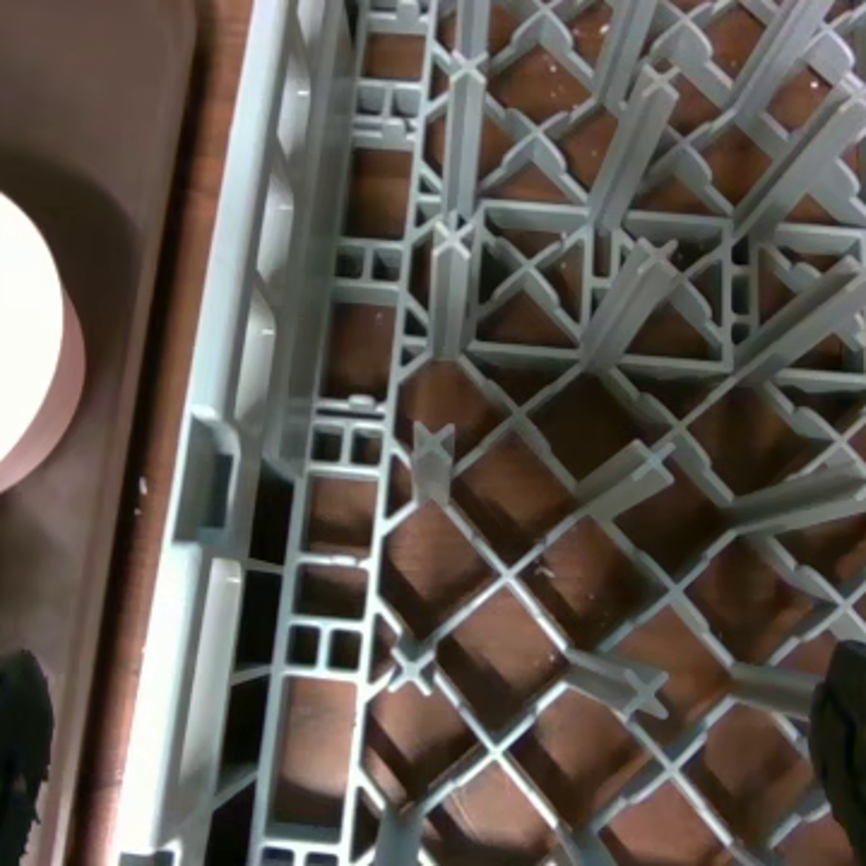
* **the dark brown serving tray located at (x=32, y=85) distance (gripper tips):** 13 inches
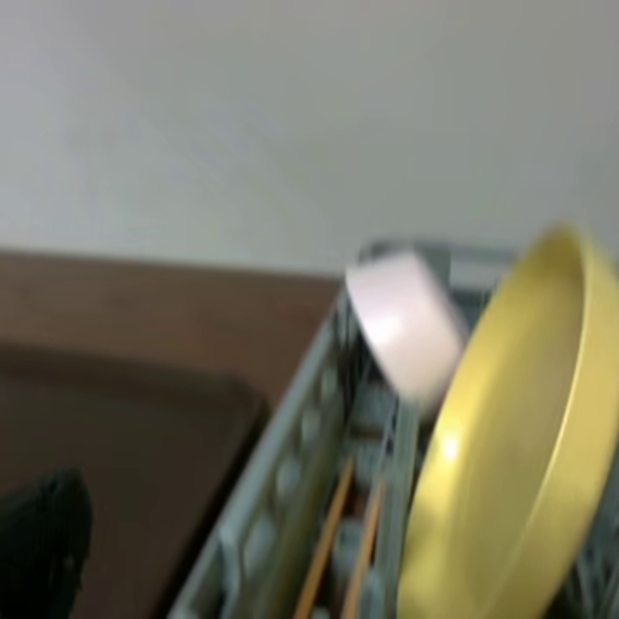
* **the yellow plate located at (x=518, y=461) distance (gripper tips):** 7 inches
